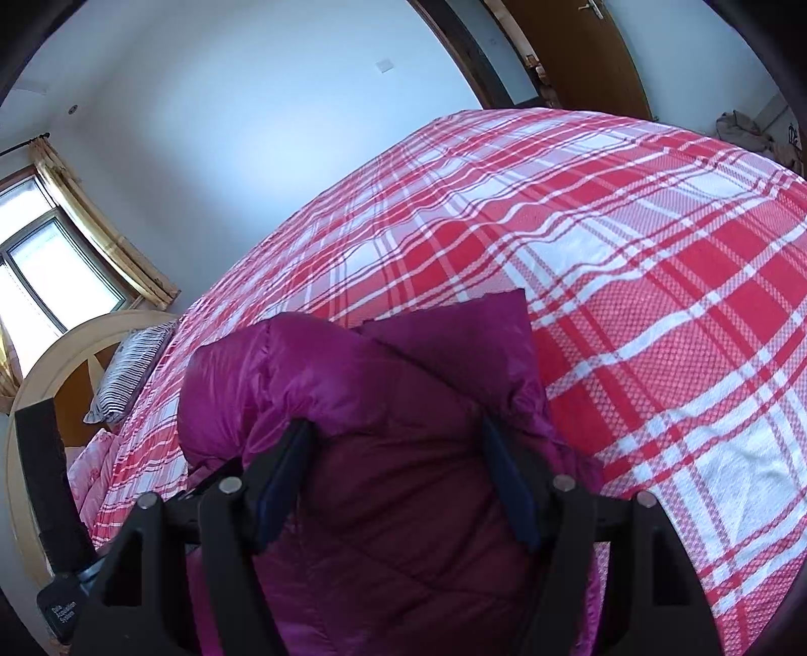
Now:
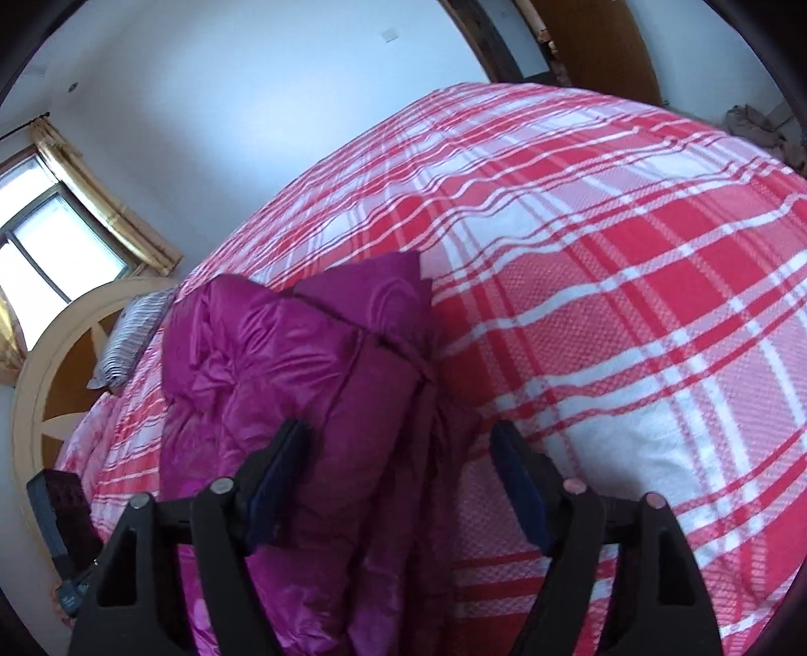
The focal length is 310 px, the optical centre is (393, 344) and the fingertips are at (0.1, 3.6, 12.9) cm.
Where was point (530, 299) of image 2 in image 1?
[628, 330]
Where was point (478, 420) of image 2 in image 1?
[601, 468]
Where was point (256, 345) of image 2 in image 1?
[329, 403]
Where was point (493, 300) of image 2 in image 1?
[587, 333]
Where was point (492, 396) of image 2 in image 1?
[612, 440]
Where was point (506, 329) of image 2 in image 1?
[612, 365]
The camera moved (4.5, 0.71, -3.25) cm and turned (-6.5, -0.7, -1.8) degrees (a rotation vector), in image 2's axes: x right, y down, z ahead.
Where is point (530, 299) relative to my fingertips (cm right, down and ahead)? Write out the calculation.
In image 1: (628, 330)
Lens distortion: too large to triangulate
Estimated depth ~ 14.9 cm
Right of the camera ~ 7.2 cm
Down from the camera ~ -2.3 cm
From the fingertips = (right, down, depth) - fingertips = (7.2, -2.3, 14.9) - (0.1, 3.6, 12.9) = (7.1, -5.9, 2.0) cm
Between the fingers? no
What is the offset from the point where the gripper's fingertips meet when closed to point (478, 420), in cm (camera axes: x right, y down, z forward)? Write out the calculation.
In image 1: (601, 468)
Lens distortion: too large to triangulate
Estimated depth ~ 13.1 cm
Right of the camera ~ 3.8 cm
Down from the camera ~ 3.4 cm
From the fingertips = (right, down, depth) - fingertips = (3.8, 3.4, 13.1) - (0.1, 3.6, 12.9) = (3.7, -0.2, 0.2) cm
Between the fingers? maybe
